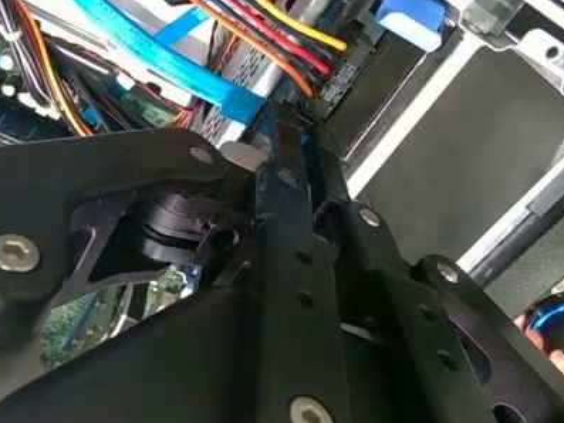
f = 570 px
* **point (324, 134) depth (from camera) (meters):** 0.152
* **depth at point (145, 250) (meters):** 0.107
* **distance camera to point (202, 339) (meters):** 0.076
